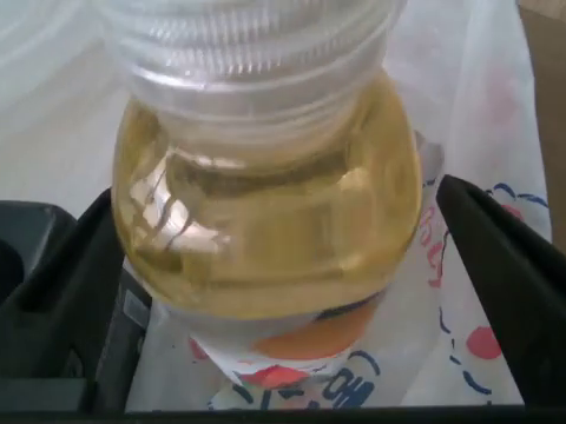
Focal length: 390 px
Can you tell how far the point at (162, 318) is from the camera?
around 0.182 m
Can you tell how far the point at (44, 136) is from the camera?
around 0.274 m
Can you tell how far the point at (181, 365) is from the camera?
around 0.169 m
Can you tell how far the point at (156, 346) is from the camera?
around 0.173 m
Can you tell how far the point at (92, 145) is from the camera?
around 0.267 m
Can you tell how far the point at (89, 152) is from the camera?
around 0.262 m
